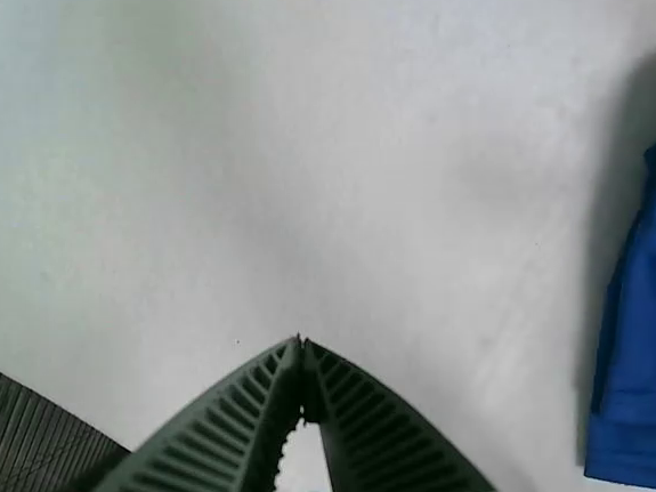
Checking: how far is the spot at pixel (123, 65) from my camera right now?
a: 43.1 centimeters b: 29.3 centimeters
b: 29.3 centimeters
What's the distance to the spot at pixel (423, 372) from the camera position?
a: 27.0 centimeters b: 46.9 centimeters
a: 27.0 centimeters
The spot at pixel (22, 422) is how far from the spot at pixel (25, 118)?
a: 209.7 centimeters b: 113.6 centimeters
b: 113.6 centimeters
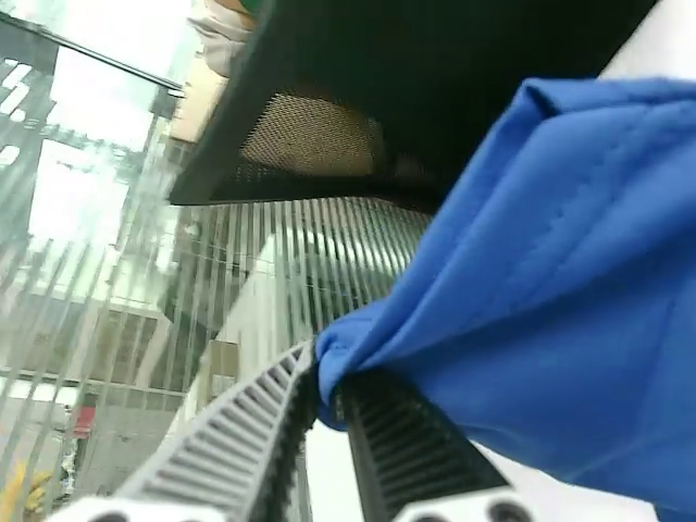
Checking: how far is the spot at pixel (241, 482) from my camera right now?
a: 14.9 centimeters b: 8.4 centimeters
b: 8.4 centimeters
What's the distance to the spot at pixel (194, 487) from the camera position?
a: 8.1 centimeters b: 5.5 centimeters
a: 8.1 centimeters
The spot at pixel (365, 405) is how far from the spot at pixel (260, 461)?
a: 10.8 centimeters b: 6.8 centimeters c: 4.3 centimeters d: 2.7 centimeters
d: 2.7 centimeters
